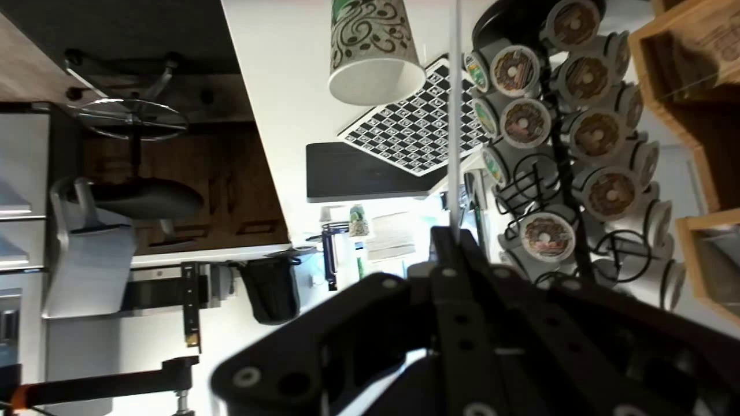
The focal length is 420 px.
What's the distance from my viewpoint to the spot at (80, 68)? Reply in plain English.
Seen from the camera, the spot at (80, 68) lies at a depth of 2.0 m.
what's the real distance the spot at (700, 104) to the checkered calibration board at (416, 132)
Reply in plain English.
The spot at (700, 104) and the checkered calibration board at (416, 132) are 0.5 m apart.
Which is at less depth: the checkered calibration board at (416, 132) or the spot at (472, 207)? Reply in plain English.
Of the checkered calibration board at (416, 132) and the spot at (472, 207), the shallower in depth is the checkered calibration board at (416, 132).
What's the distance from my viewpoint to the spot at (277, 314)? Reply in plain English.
Relative to the camera, the spot at (277, 314) sits at a depth of 3.1 m.
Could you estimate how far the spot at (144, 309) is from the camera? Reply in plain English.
As far as I can tell, the spot at (144, 309) is 2.9 m from the camera.
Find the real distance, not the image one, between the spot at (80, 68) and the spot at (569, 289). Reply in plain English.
The direct distance between the spot at (80, 68) and the spot at (569, 289) works out to 2.5 m.
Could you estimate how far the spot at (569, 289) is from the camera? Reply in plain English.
The depth of the spot at (569, 289) is 0.1 m.
